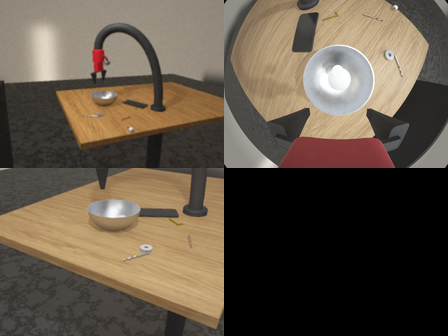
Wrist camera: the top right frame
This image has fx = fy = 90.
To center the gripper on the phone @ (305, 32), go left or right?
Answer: left
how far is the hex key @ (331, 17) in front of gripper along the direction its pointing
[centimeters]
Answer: about 14.3 centimeters
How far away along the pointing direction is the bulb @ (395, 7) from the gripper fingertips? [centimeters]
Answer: about 12.1 centimeters
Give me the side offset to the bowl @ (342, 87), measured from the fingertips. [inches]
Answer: 0.4 inches to the right
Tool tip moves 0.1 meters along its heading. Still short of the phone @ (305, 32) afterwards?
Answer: yes
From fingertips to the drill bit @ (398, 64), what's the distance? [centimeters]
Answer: about 25.4 centimeters
